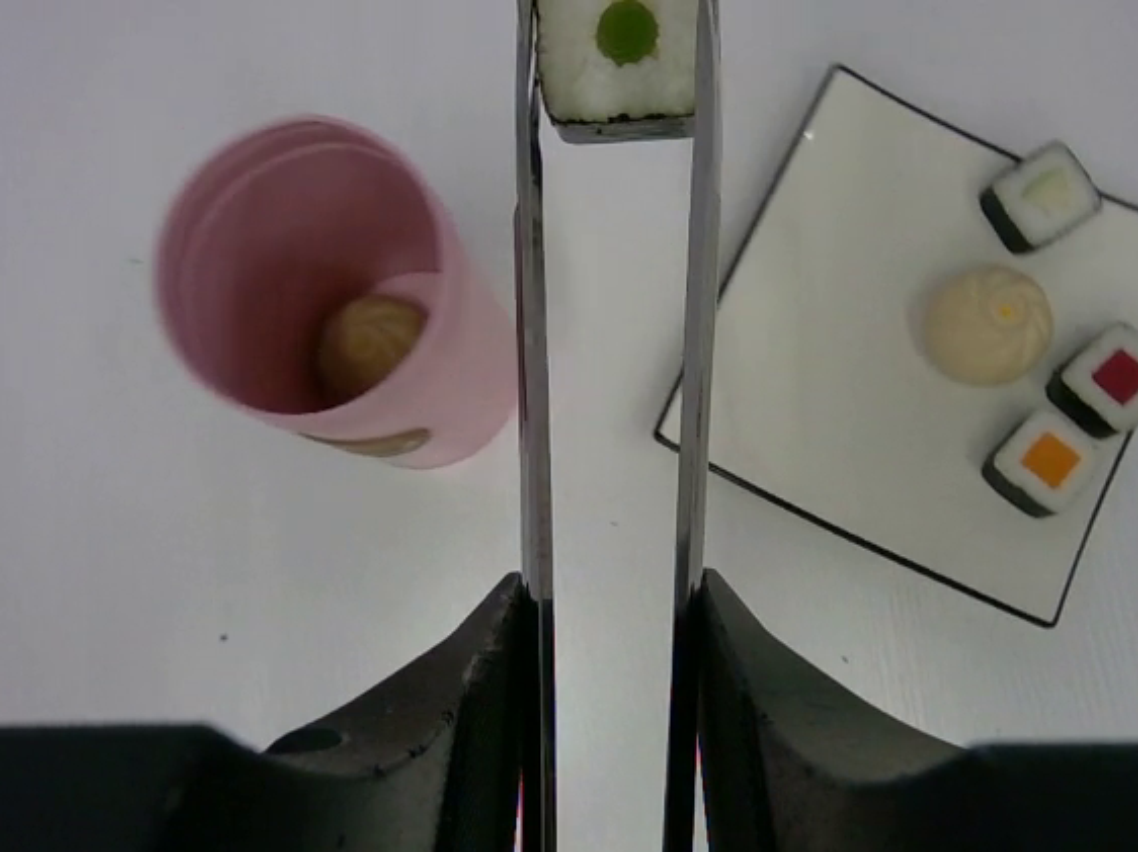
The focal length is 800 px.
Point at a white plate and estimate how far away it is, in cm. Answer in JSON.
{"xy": [837, 423], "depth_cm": 40.2}
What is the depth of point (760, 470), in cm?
40.0
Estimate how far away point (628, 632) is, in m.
0.403
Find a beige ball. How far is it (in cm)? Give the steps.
Location: (991, 314)
Endpoints: (924, 325), (1051, 325)
Apparent size = 1051 - 924 = 127 px
True size: about 5.7 cm
Depth = focal length * true size / apparent size = 800 * 5.7 / 127 = 35.9 cm
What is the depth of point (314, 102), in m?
0.435
